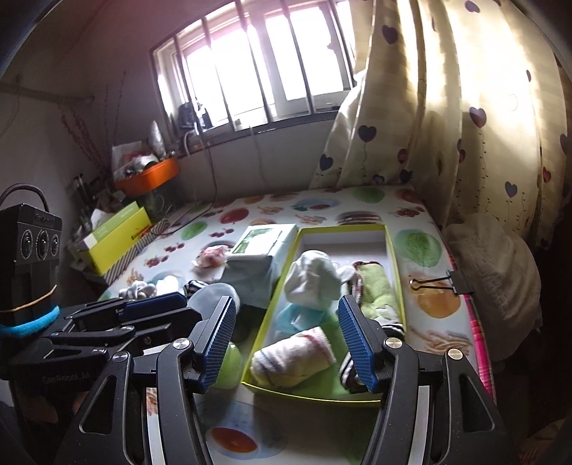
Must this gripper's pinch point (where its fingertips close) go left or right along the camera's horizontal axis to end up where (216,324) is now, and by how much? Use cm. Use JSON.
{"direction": "left", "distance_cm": 3.2}

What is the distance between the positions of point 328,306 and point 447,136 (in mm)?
538

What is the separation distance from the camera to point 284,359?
179 mm

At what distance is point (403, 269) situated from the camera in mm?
296

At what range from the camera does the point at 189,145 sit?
738 mm

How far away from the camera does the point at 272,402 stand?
0.603 ft

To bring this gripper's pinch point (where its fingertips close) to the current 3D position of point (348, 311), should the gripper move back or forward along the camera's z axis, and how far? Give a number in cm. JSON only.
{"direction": "back", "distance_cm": 2.7}

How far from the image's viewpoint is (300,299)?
242mm

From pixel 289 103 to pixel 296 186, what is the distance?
29.2 centimetres

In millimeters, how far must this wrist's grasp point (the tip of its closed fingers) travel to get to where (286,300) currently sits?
169

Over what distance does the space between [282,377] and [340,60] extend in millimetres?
810

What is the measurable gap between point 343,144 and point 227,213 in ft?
1.28

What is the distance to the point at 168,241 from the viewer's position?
568 mm

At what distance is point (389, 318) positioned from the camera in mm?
194

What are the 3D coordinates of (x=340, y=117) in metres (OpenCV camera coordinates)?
(0.150, -0.342, 0.516)

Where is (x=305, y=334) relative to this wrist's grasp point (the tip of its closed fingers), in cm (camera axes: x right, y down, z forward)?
(1.7, 5.0, 6.7)

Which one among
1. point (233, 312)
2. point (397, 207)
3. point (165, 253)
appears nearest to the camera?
point (233, 312)

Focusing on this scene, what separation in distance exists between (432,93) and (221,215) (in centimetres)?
71.4

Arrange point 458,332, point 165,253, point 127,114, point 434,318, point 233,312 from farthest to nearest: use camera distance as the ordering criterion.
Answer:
point 127,114
point 165,253
point 434,318
point 458,332
point 233,312

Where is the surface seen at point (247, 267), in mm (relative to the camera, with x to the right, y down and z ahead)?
(-51, 32, 295)

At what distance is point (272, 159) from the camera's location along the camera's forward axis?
0.68 metres

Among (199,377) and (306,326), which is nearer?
(199,377)

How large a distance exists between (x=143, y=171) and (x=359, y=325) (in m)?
0.83

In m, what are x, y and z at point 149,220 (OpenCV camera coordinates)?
(-0.498, -0.084, 0.689)

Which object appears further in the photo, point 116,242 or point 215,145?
point 215,145

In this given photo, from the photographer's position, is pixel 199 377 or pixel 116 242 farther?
pixel 116 242

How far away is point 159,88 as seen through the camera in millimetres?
613
